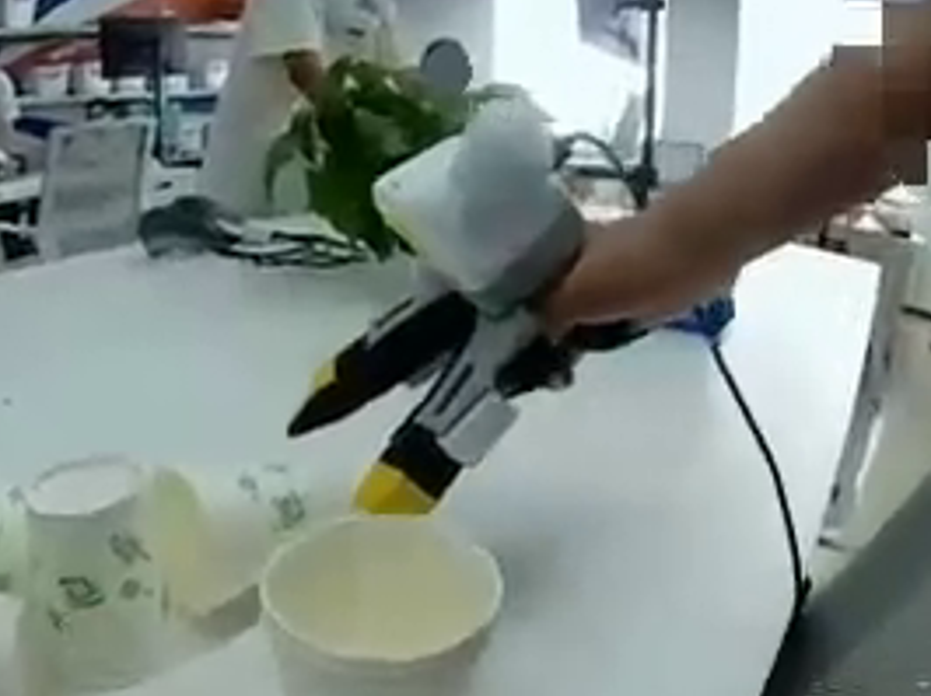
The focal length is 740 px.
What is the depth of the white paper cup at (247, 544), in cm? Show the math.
True size ≈ 5.6 cm
Endpoints: (245, 470), (249, 589)
Apparent size = √((249 - 245)² + (589 - 470)²) = 119 px
Distance from the camera = focal length × true size / apparent size = 740 × 5.6 / 119 = 34.8 cm
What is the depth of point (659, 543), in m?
0.422
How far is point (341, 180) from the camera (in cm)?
89.8
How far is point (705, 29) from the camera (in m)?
4.531
